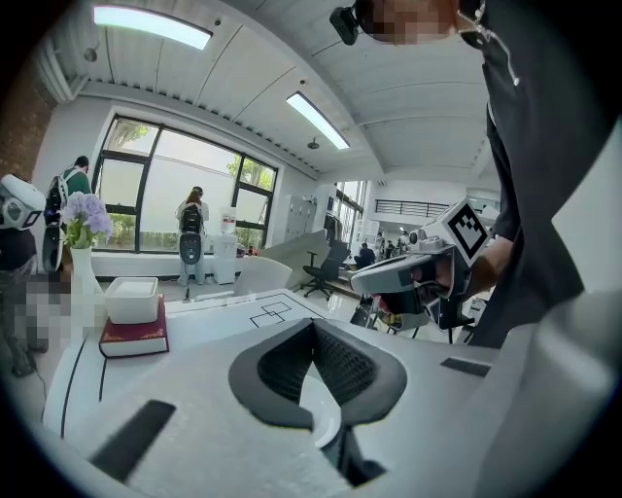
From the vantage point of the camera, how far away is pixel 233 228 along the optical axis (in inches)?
91.43

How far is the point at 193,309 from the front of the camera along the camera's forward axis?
15.20 inches

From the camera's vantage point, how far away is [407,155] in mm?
2227

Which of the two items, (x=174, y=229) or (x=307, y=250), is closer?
(x=174, y=229)

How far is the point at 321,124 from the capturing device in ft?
5.172

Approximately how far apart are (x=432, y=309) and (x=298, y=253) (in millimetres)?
2906

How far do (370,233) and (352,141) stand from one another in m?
4.795

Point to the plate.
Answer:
[321, 409]

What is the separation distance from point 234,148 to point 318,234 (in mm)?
2645

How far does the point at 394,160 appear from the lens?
2.563 meters

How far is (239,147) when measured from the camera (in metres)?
2.403

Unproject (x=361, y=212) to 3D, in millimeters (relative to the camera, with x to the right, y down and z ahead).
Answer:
(2365, -1715, 6762)

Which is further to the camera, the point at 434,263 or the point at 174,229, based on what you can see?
the point at 174,229

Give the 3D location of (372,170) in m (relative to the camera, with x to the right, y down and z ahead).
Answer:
(1.390, -1.771, 2.995)

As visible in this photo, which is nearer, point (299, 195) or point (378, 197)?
point (299, 195)

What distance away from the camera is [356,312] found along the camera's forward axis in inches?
57.03

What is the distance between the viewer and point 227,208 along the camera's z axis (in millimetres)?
2218

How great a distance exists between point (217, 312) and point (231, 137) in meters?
3.077
